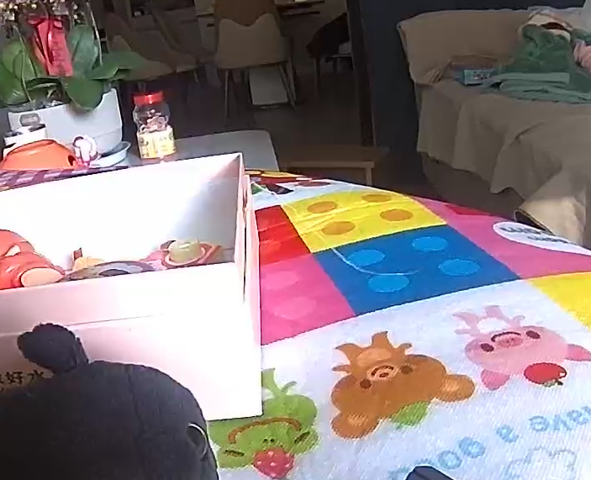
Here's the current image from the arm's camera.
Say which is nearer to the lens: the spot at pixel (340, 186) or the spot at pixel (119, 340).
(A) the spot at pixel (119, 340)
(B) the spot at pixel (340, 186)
A
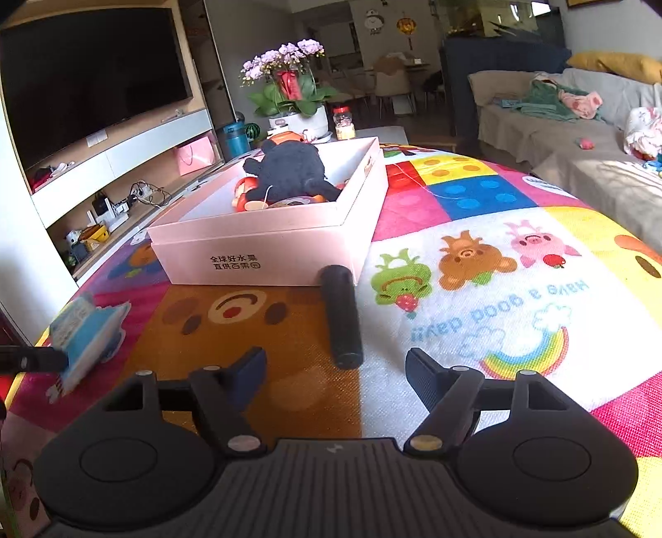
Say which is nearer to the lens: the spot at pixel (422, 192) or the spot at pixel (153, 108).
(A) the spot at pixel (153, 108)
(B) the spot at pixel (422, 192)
B
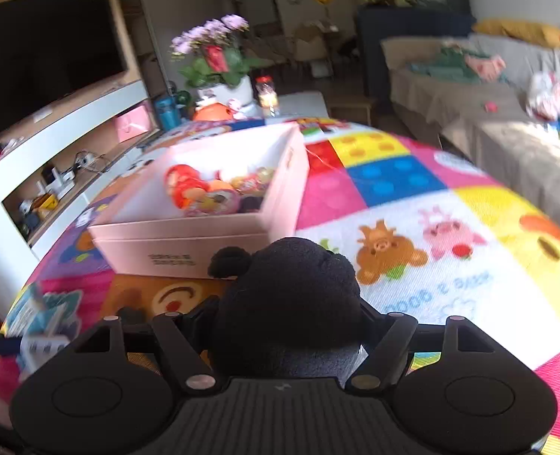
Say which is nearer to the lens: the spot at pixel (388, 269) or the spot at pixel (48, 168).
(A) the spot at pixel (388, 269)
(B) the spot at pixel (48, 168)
A
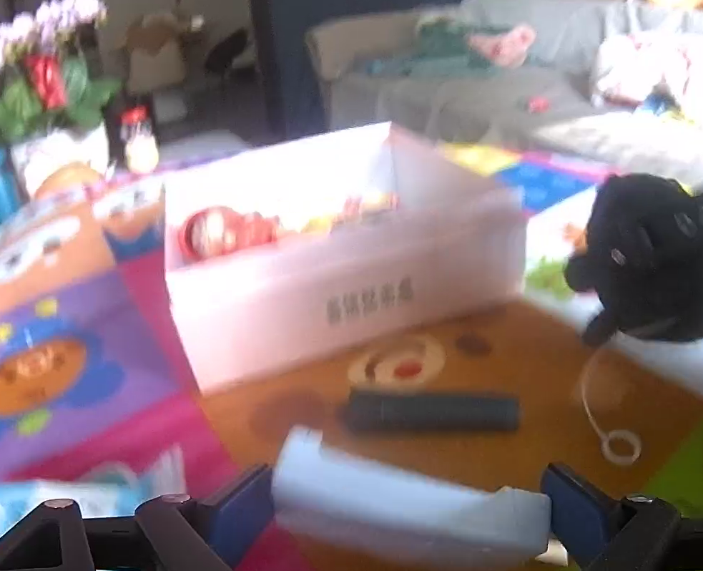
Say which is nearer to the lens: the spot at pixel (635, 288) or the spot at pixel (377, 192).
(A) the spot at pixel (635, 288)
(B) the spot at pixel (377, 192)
A
